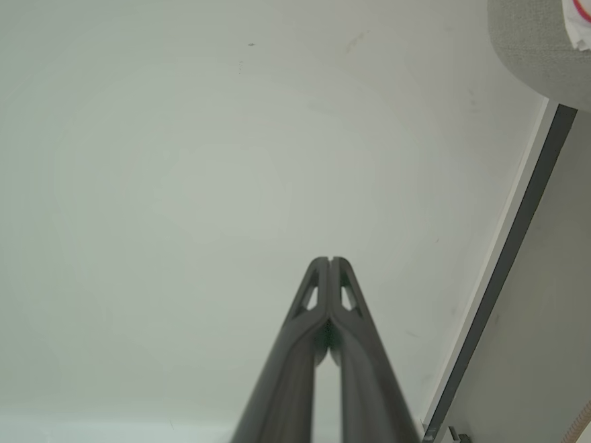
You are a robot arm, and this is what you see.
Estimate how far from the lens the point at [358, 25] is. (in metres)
~0.528 meters
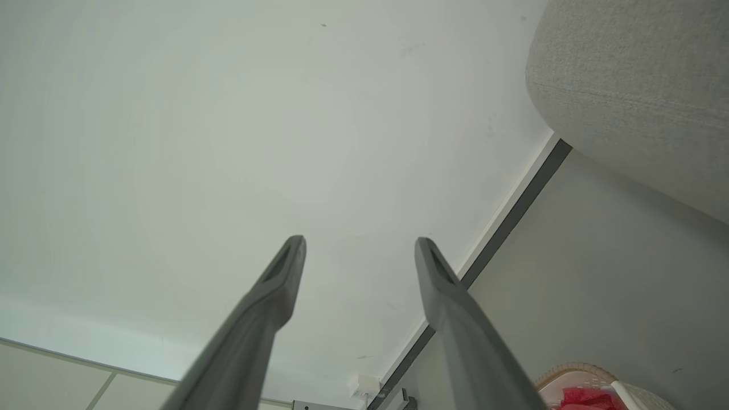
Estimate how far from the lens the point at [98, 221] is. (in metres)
~0.674 meters
